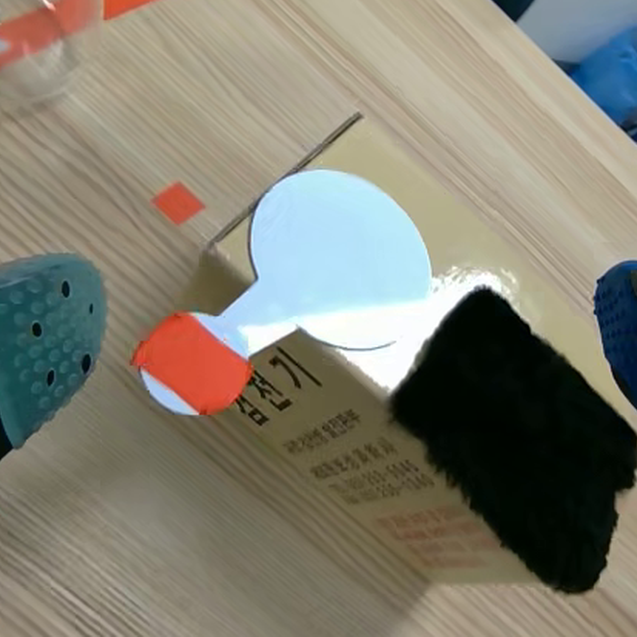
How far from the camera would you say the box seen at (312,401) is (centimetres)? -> roughly 22.5 cm
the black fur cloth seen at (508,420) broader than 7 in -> no
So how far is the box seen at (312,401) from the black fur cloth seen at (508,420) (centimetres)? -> roughly 7.2 cm
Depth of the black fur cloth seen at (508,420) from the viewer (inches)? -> roughly 8.3 in
